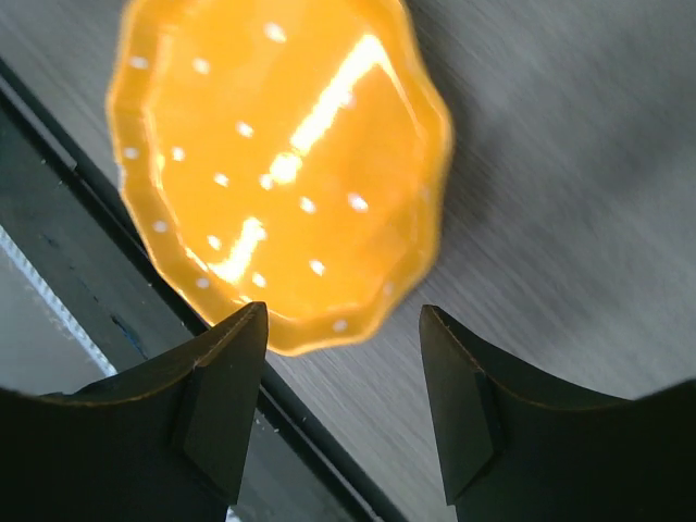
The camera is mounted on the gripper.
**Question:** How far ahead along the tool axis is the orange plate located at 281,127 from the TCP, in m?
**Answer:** around 0.095 m

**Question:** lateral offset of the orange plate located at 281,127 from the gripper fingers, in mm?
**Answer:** 30 mm left

